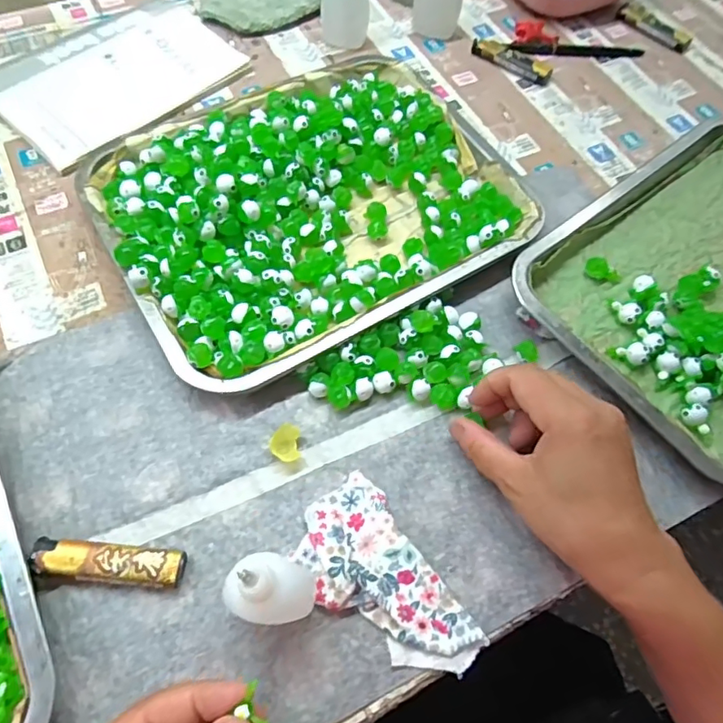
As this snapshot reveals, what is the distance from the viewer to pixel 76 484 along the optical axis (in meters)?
0.323

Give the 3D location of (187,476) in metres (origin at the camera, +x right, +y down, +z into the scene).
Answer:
(-0.105, 0.069, 0.328)

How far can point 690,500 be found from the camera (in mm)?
337

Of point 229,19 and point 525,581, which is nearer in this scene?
point 525,581

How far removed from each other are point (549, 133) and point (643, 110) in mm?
102

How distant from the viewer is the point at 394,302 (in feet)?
1.218

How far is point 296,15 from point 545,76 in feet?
0.804

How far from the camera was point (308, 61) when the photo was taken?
0.515m

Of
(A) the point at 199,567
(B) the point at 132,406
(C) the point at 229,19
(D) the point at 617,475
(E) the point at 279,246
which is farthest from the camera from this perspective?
(C) the point at 229,19

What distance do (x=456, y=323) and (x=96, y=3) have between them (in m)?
0.480

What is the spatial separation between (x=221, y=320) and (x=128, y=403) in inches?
3.11

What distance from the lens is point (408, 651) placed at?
0.289 metres

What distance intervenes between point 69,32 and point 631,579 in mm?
621

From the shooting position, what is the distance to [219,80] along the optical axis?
0.483 meters

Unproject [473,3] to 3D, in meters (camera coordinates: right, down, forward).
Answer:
(0.116, -0.369, 0.560)

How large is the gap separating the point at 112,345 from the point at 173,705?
0.740 feet

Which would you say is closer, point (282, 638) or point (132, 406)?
point (282, 638)

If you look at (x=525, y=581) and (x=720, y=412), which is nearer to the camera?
(x=525, y=581)

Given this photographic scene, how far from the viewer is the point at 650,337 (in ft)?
1.234

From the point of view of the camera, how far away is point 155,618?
0.292 meters

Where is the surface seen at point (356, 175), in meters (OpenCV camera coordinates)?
(-0.004, -0.148, 0.434)

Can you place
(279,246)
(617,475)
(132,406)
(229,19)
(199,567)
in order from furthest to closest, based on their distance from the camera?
(229,19)
(279,246)
(132,406)
(199,567)
(617,475)

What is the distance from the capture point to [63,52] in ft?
1.584
